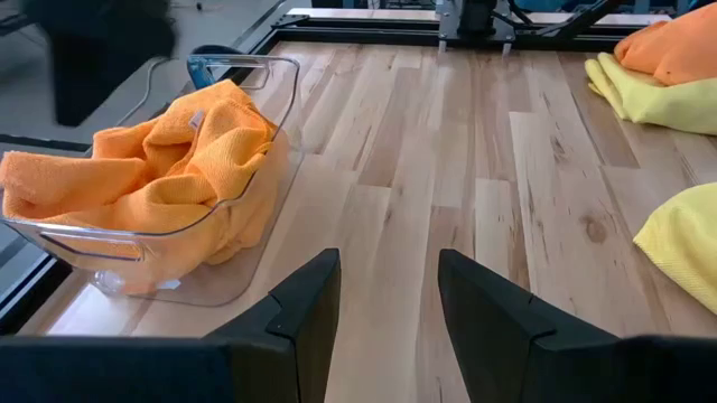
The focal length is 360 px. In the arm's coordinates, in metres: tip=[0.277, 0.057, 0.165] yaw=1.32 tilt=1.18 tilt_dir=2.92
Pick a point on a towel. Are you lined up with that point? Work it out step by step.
Towel: at (175, 163)
Where the gripper would land, going straight down: below the image
Offset right in the image: about -0.189 m
Offset up in the image: about 0.203 m
Image right, in the arm's axes = (cos(yaw), sin(yaw)) = (cos(1.32), sin(1.32)) = (0.248, 0.969)
Image up, in the arm's axes = (-sin(yaw), cos(yaw)) = (-0.969, 0.248)
Move = offset right * image right + offset up * image up = -0.189 * (0.248, 0.969) + 0.203 * (-0.969, 0.248) = (-0.244, -0.133) m
Target = tip + move = (0.277, 0.057) + (-0.244, -0.133) = (0.033, -0.076) m
Length of the move = sqrt((-0.244)^2 + (-0.133)^2) = 0.278 m
Lined up (within 0.02 m)? 0.278 >= 0.02, so no
